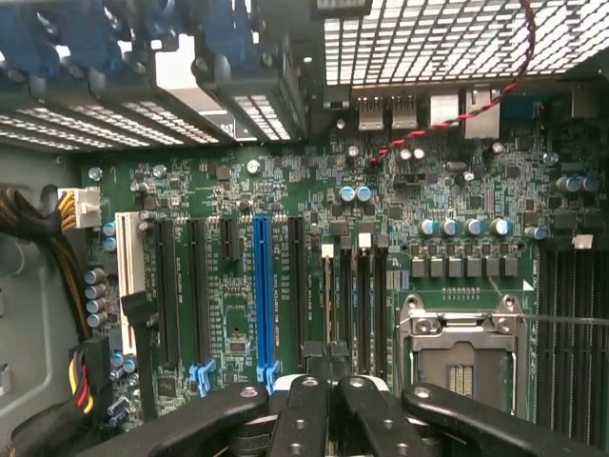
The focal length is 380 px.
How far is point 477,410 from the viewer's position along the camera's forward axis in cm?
9.2

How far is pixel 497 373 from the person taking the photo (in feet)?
0.71

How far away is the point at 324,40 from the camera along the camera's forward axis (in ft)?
0.42

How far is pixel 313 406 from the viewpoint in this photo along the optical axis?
95mm

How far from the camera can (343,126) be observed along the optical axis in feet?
0.68

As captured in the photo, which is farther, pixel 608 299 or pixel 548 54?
pixel 608 299

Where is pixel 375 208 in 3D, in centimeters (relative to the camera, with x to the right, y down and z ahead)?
(4.2, -1.4, 21.9)

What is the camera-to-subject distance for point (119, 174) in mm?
230

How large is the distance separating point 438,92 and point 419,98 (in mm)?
14

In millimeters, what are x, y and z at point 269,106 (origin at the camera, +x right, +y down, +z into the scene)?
(-13, -48, 140)

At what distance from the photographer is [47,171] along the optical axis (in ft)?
0.71

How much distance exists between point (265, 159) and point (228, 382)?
0.14 metres

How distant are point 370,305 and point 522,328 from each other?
0.09m

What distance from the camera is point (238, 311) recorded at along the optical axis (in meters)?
0.23

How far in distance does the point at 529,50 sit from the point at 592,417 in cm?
20.9

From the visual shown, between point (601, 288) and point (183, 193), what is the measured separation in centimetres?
25.0

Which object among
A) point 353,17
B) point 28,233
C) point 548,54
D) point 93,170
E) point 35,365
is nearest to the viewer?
point 353,17

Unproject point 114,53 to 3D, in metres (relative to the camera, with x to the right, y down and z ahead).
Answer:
(-0.056, -0.054, 0.111)

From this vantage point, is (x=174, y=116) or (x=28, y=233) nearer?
(x=174, y=116)

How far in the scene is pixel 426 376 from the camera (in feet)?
0.72

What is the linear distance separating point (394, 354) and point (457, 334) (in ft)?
0.12

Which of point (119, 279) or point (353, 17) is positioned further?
point (119, 279)

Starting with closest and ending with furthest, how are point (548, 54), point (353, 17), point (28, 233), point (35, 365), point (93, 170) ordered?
point (353, 17), point (548, 54), point (28, 233), point (35, 365), point (93, 170)
